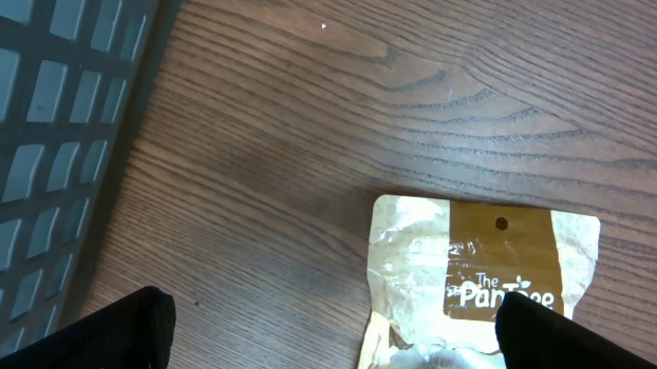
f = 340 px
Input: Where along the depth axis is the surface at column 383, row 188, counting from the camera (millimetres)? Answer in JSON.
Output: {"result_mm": 232}
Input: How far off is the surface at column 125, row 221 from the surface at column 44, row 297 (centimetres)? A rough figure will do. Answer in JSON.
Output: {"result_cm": 7}
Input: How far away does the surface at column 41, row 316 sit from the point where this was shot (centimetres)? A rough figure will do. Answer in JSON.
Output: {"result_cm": 20}
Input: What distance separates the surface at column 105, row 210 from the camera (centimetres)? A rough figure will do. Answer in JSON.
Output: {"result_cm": 24}
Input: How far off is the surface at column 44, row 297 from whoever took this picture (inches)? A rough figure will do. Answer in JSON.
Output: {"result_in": 8}
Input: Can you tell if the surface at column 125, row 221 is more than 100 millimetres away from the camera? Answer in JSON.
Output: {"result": true}
